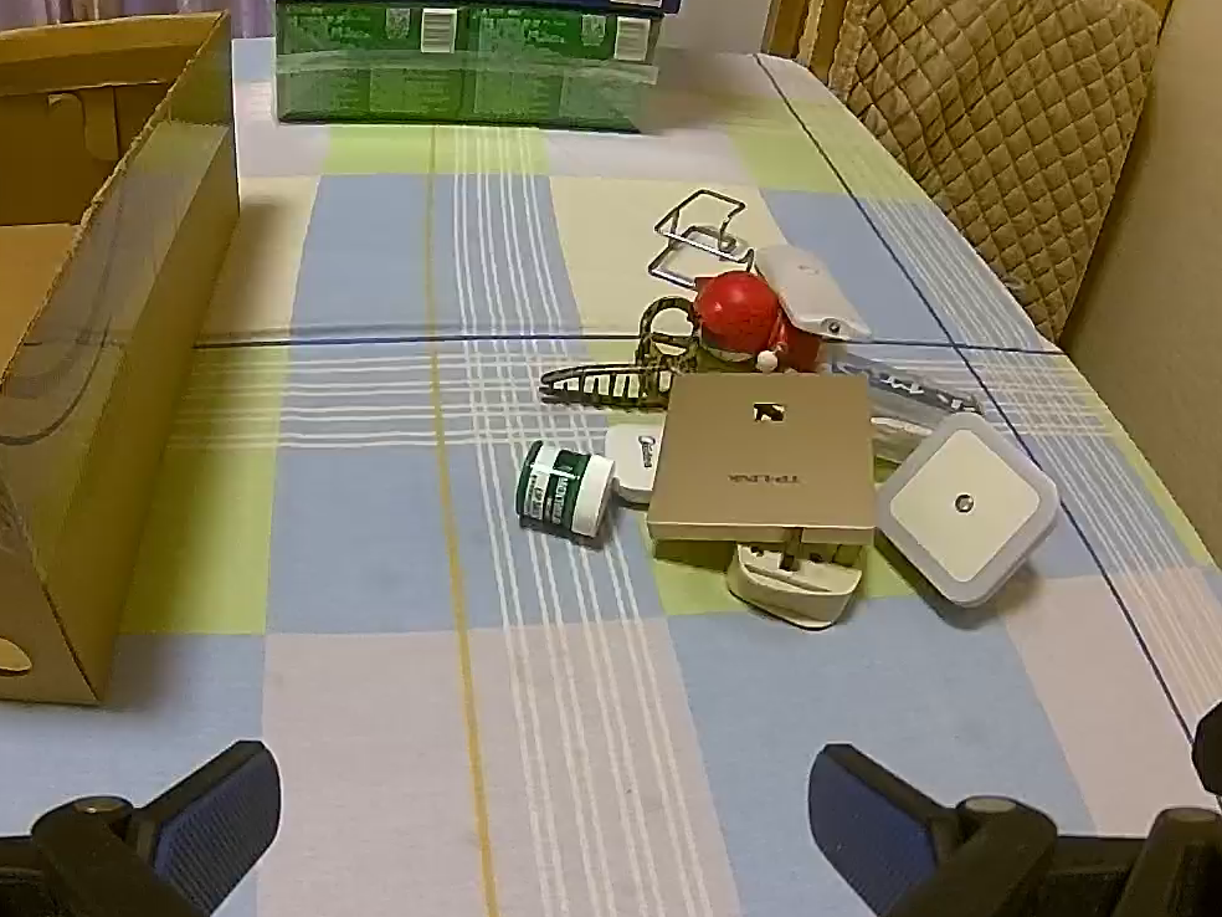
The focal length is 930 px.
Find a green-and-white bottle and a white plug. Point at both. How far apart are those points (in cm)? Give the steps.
Green-and-white bottle: at (564, 487), depth ≈ 35.4 cm
White plug: at (791, 587), depth ≈ 34.1 cm
Gap across the image ≈ 9.3 cm
Depth gap = 35.4 - 34.1 = 1.3 cm
Straight-line distance = sqrt(gap across the image^2 + depth gap^2) = sqrt(9.3^2 + 1.3^2) = 9.4 cm
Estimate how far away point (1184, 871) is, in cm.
7.3
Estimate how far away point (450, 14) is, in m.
0.55
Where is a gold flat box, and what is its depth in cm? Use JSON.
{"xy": [763, 471], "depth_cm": 35.7}
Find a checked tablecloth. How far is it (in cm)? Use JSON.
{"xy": [384, 686], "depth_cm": 31.3}
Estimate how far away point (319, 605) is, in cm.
33.4
